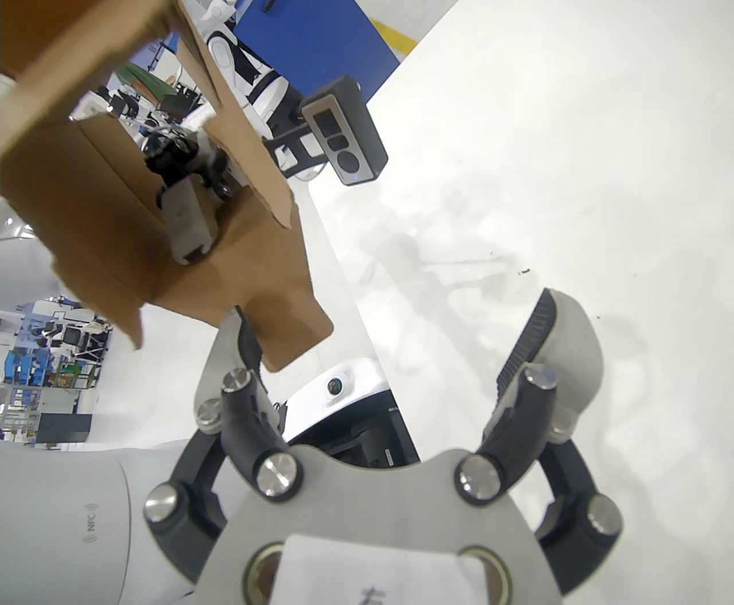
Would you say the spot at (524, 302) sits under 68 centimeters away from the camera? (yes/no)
Yes.
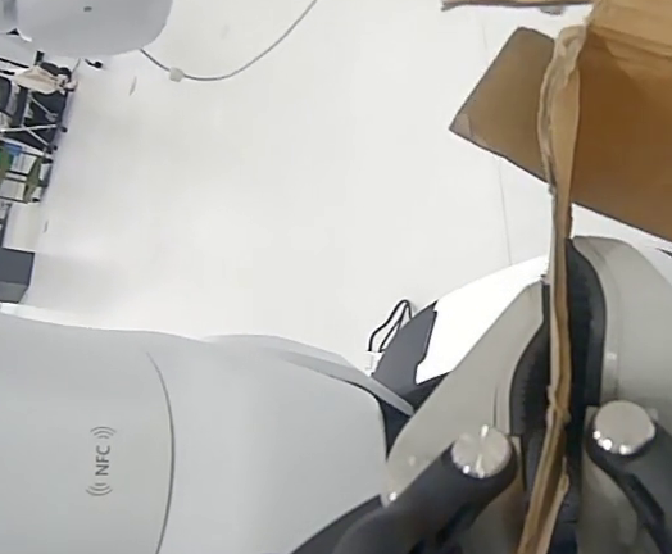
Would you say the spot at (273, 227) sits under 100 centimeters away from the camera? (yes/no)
No.
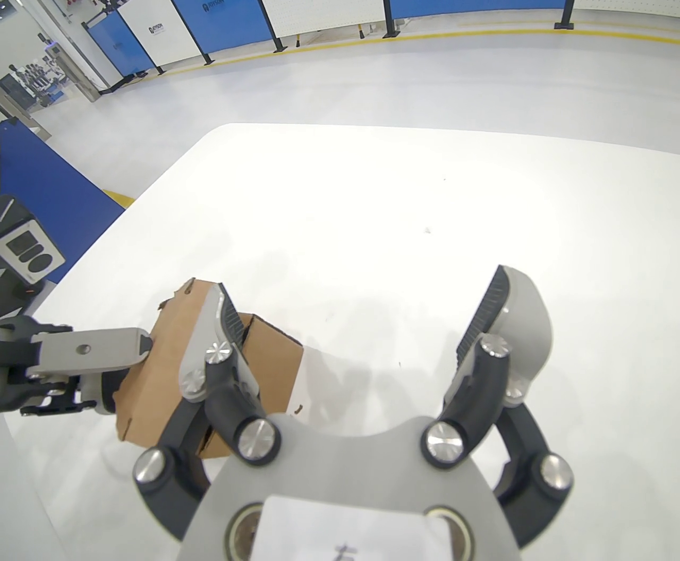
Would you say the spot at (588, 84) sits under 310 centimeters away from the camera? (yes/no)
Yes.
